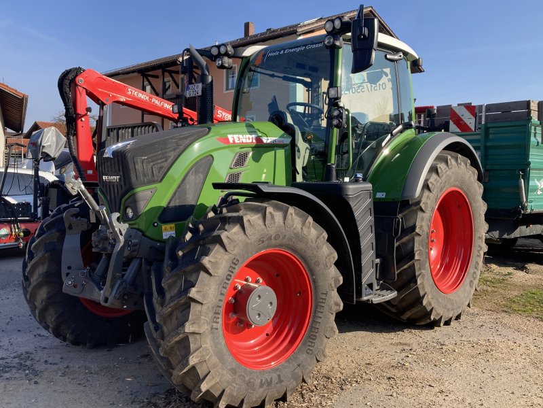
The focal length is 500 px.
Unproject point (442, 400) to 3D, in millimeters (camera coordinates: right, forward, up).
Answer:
(1104, 3246, -1266)

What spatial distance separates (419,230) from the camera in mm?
4324

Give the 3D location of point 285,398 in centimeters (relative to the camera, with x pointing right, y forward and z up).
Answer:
(9, 320, -123)

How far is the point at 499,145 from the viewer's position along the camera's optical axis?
7.39 m

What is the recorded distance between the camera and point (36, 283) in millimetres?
3930

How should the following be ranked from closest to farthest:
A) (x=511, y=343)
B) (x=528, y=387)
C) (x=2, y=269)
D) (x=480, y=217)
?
(x=528, y=387)
(x=511, y=343)
(x=480, y=217)
(x=2, y=269)

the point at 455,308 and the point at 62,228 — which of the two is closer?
the point at 62,228

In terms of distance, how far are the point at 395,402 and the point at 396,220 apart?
5.29ft

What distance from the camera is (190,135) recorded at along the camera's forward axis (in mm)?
3648

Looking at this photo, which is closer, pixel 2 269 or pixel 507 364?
pixel 507 364

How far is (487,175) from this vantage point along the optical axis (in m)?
7.50

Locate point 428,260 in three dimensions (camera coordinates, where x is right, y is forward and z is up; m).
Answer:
(1.40, 4.49, -0.50)

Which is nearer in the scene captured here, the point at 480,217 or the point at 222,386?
the point at 222,386

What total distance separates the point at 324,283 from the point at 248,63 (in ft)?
8.02

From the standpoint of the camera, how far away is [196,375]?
2797mm

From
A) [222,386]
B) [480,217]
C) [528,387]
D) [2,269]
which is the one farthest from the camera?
[2,269]

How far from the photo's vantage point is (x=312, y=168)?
4.30m

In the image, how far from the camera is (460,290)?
4.93 metres

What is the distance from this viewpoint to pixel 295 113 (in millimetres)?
4359

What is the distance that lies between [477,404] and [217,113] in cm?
580

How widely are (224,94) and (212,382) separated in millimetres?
18125

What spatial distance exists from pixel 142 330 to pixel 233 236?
6.64 feet

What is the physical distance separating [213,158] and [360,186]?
3.79 ft
